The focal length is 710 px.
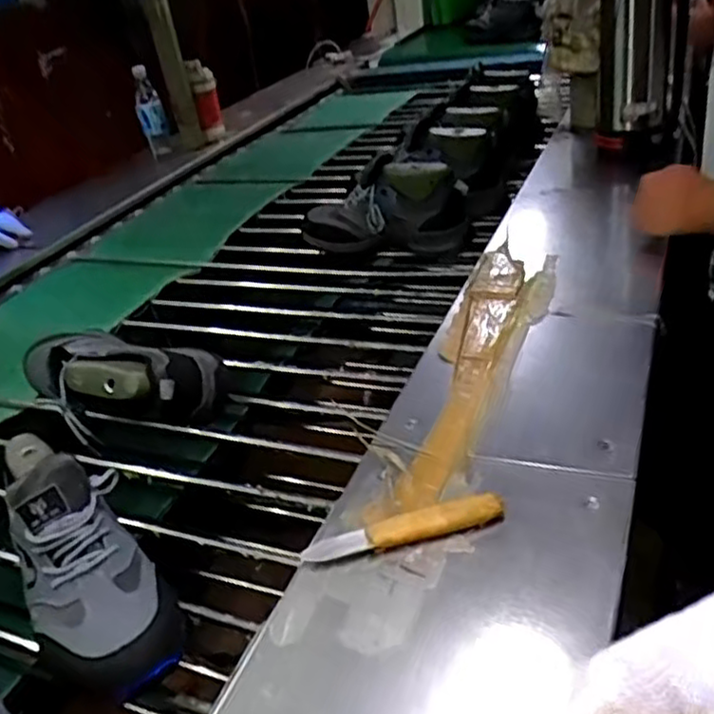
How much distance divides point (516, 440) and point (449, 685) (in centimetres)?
24.9

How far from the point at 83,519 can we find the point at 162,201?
3.593 feet

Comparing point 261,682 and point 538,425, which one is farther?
point 538,425

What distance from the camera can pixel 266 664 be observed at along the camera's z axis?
503mm

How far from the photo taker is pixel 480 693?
452mm

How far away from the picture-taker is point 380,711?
453 millimetres

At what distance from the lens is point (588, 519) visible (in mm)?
565

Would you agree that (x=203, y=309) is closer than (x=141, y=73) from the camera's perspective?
Yes

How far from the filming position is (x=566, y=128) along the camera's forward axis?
1.453 metres

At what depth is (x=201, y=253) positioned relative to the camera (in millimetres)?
1315

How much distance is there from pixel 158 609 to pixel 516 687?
0.275 metres

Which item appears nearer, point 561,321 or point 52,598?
point 52,598

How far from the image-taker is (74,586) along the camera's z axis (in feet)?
1.781

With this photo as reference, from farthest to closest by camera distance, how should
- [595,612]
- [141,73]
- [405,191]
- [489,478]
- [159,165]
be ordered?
[159,165]
[141,73]
[405,191]
[489,478]
[595,612]

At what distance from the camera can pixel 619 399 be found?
0.687m

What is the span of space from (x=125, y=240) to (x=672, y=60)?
1.099 meters

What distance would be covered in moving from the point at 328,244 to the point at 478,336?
0.425 meters

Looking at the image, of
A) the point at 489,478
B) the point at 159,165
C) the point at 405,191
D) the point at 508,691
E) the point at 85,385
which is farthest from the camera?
the point at 159,165

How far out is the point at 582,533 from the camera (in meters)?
0.557

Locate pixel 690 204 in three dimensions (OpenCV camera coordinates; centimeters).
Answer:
(39.9, -18.2, 85.4)

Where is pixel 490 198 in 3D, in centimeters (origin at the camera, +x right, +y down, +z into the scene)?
(22.3, -26.4, 119.5)

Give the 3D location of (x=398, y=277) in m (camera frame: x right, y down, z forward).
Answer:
(0.060, -0.115, 1.036)
